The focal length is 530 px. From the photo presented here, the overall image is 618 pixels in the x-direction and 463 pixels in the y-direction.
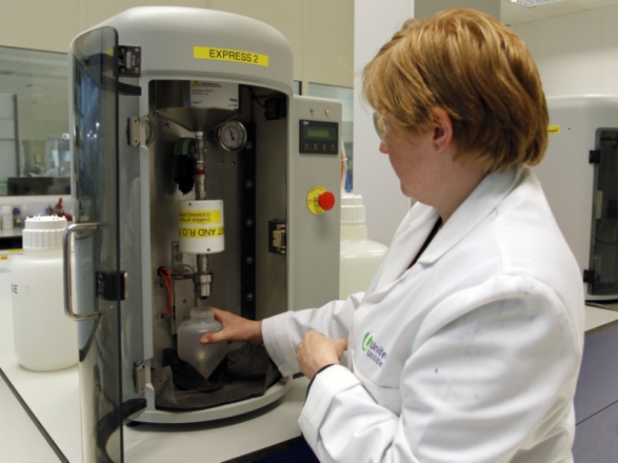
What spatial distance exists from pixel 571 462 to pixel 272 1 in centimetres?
391

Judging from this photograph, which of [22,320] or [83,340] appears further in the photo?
[22,320]

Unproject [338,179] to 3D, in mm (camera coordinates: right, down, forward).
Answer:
(70, -124, 1262)

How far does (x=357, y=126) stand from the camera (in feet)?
6.62

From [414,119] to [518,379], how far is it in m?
0.36

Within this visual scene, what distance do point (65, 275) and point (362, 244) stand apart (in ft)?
2.87

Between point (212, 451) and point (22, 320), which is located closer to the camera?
point (212, 451)

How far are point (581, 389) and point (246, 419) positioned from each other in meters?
1.14

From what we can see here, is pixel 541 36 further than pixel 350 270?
Yes

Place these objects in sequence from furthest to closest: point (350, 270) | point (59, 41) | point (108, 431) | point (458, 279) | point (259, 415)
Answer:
1. point (59, 41)
2. point (350, 270)
3. point (259, 415)
4. point (108, 431)
5. point (458, 279)

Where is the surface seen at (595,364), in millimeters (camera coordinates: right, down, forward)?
(886, 412, 1641)

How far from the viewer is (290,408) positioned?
1051 mm

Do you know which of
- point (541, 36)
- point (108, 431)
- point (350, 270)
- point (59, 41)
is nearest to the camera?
point (108, 431)

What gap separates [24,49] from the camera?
3.22 meters

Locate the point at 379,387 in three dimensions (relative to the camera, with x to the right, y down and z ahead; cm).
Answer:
(10, 23, 78)

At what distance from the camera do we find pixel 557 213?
5.98 feet

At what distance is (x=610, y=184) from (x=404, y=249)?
1212mm

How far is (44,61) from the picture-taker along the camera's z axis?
133 inches

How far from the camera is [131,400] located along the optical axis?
0.89 meters

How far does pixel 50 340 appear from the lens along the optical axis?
1179 mm

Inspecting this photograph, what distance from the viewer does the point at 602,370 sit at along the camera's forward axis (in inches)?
66.1

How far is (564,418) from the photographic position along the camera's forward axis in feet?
2.53

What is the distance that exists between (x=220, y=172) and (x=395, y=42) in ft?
1.78
